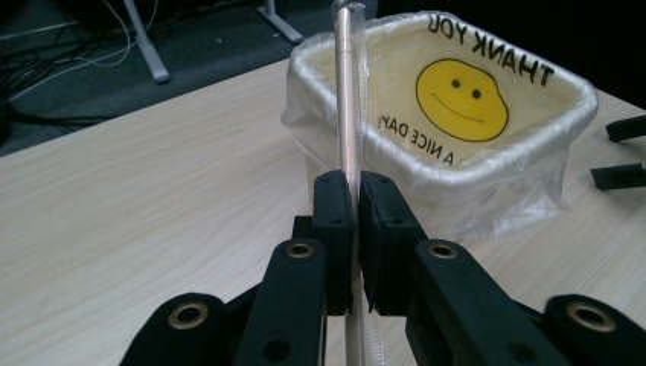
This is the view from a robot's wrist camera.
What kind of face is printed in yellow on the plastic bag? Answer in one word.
Smiley
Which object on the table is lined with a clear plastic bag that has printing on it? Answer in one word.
Bin
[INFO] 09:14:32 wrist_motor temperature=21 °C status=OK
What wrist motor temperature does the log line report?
21 °C
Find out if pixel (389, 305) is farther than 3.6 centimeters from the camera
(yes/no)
yes
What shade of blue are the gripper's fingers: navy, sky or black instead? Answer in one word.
Black
